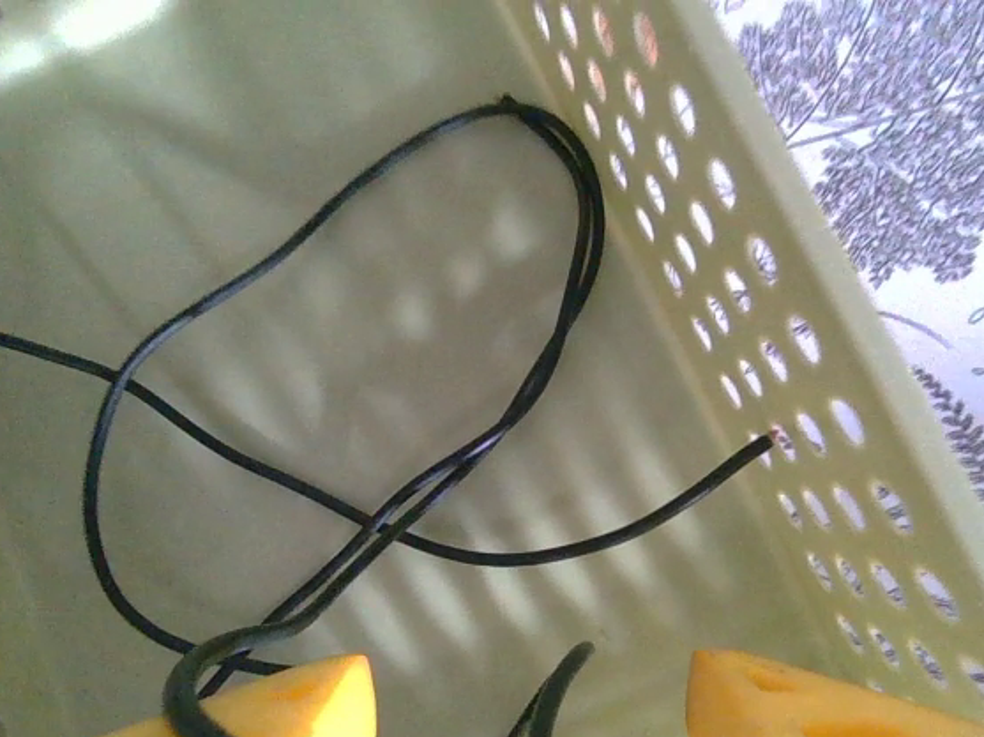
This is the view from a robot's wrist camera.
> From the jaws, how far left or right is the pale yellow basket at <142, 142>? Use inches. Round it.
left by 4 in
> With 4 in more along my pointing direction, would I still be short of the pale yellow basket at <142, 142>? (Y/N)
Y
